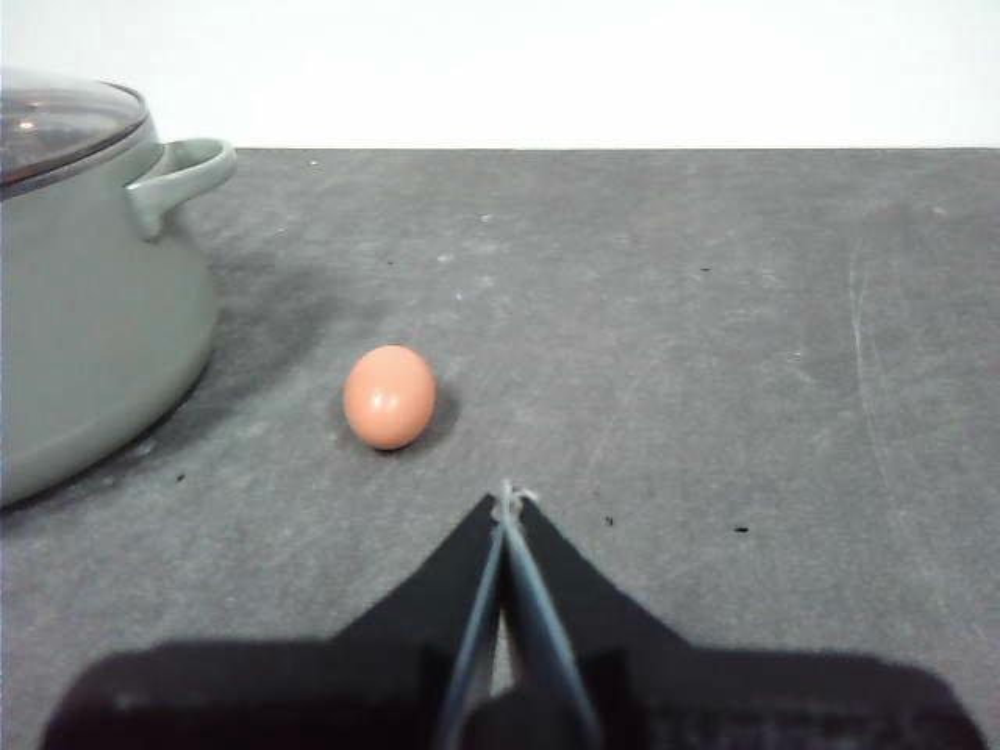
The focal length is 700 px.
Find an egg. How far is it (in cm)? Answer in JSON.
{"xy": [389, 396], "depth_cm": 31.6}
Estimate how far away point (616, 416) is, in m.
0.35
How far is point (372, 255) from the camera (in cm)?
52.4
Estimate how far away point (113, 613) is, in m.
0.26
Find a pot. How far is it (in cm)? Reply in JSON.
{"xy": [85, 296], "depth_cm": 28.7}
